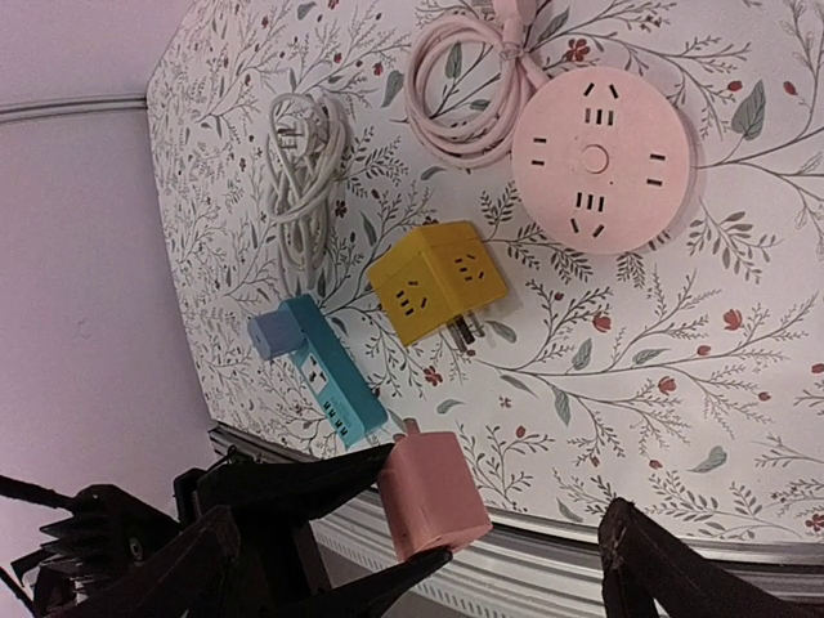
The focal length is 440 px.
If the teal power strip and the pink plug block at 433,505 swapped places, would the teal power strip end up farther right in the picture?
Yes
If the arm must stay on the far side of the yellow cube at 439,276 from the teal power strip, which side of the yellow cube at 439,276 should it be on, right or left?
Right
